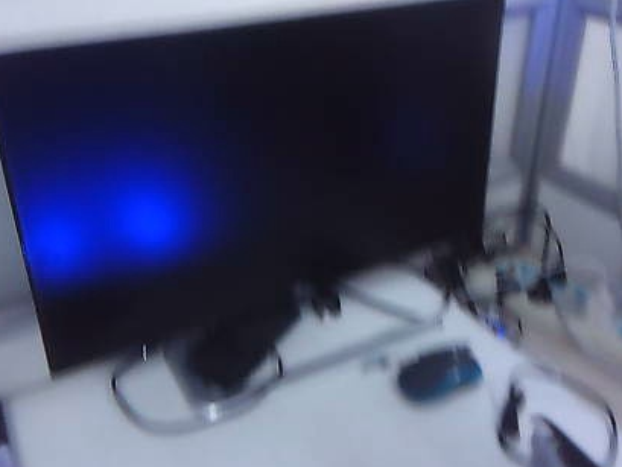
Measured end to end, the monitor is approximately 53.2 cm.
